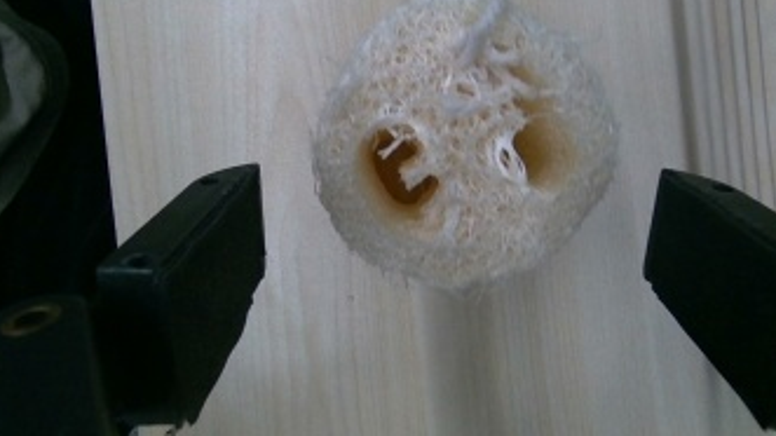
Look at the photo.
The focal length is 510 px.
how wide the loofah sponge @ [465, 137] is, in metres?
0.059 metres

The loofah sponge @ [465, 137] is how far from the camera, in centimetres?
10.3 centimetres

